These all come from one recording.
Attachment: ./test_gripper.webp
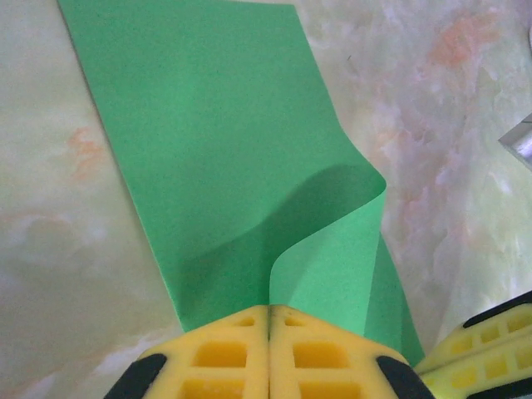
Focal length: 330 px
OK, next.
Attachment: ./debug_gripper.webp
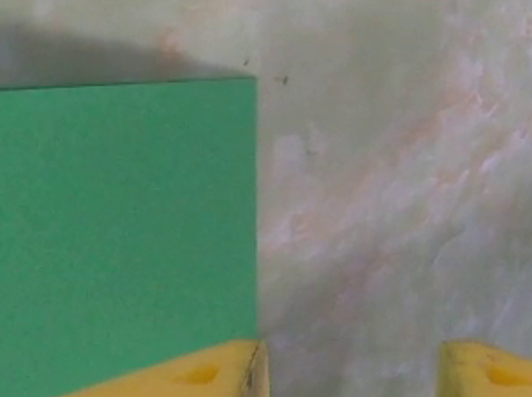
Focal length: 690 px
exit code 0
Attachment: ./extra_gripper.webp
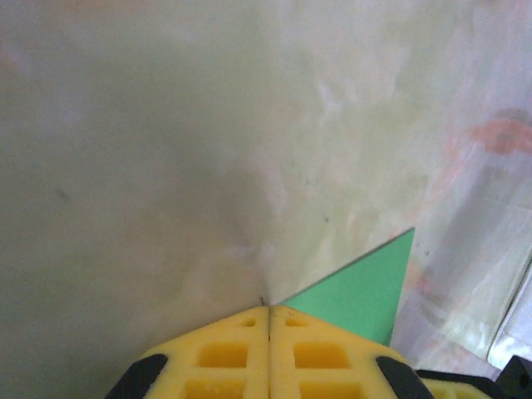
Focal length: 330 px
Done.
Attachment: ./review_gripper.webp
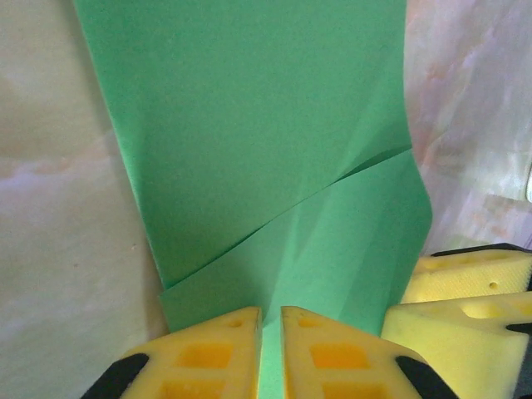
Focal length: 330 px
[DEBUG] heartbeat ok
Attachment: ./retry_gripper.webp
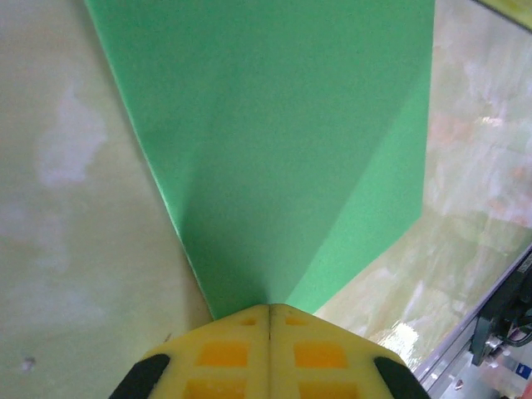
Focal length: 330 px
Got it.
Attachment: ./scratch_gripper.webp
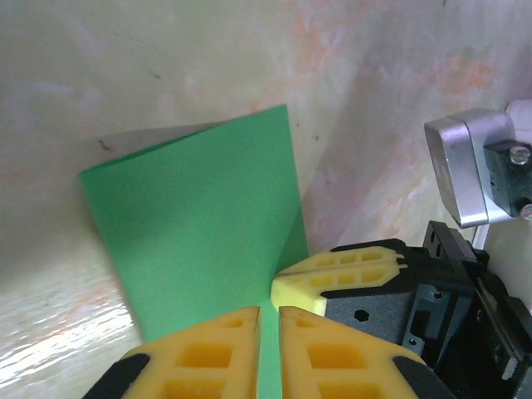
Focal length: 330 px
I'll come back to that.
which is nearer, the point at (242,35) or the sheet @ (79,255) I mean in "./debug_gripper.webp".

The sheet @ (79,255)

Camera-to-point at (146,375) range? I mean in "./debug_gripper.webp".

Around 3.3 inches

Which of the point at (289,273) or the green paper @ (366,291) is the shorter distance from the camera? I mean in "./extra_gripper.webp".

The point at (289,273)

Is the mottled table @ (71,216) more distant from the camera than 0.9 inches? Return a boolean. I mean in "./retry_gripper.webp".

True

